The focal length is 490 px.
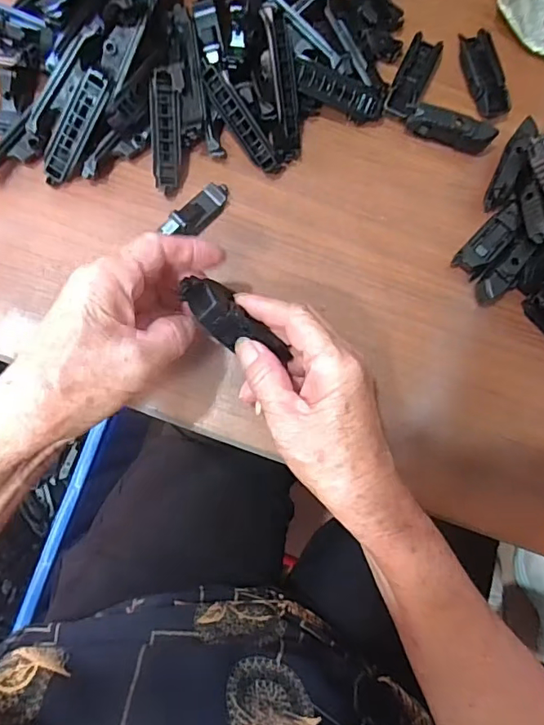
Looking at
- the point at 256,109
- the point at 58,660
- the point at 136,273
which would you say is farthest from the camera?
the point at 256,109

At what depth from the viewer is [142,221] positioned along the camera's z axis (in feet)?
1.143

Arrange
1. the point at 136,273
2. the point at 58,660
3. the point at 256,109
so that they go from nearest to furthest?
the point at 136,273 < the point at 58,660 < the point at 256,109

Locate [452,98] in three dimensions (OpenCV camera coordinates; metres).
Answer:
(0.134, -0.197, 0.369)

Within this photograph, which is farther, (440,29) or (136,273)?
(440,29)

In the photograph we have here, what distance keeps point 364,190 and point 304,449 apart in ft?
0.667

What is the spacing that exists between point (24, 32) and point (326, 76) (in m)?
0.206

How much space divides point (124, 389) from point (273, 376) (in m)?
0.083

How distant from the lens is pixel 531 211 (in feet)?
1.097

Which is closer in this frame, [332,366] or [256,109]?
[332,366]

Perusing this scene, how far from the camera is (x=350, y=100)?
34.8 centimetres

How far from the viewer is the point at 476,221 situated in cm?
35.9

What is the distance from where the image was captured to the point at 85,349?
0.223 m

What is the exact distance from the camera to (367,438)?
0.261 metres

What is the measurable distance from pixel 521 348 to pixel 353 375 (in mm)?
164

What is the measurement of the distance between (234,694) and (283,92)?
38.0cm

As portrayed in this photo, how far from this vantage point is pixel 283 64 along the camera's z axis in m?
0.324

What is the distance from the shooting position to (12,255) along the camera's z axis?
34.1cm

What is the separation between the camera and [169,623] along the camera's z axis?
0.350 metres

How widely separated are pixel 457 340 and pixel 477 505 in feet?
0.379

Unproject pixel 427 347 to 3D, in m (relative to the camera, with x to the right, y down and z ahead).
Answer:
(0.109, -0.011, 0.348)

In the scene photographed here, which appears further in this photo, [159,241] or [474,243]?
[474,243]

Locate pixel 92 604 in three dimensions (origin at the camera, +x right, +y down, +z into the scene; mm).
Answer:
(-140, 190, 387)
